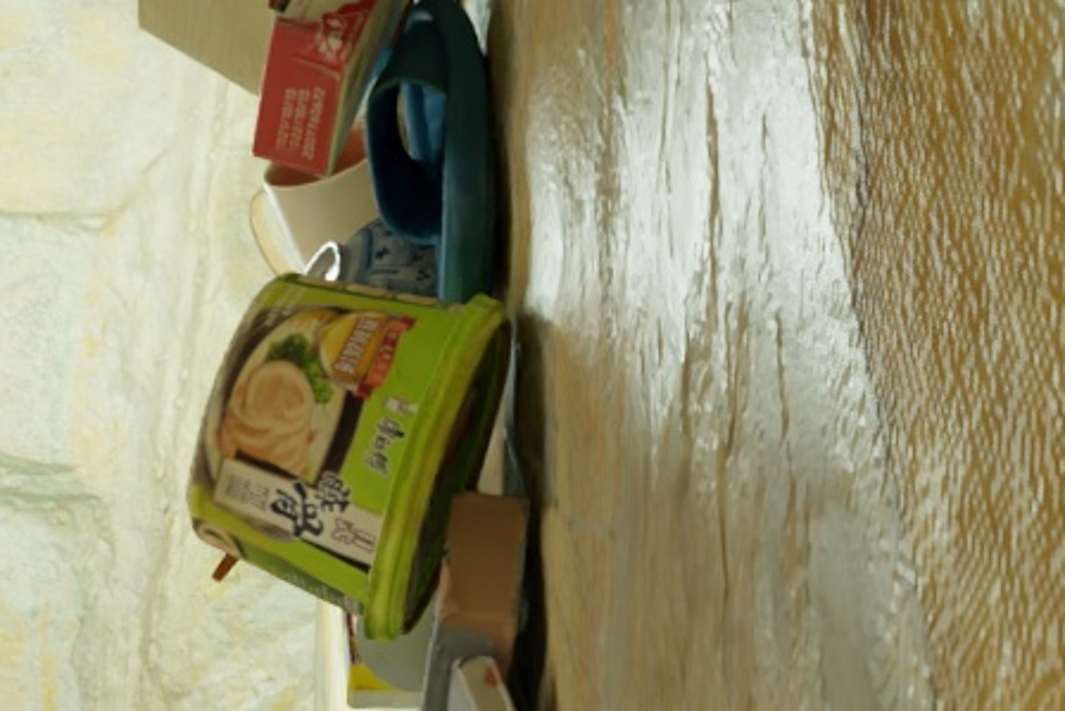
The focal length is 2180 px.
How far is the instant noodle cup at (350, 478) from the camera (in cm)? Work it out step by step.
Opposite edges: (485, 296), (361, 636)
True size ≈ 14.8 cm
Size in pixels = √((485 - 361)² + (636 - 296)²) = 362 px
Distance from the camera = focal length · true size / size in pixels = 2180 · 14.8 / 362 = 89.1 cm
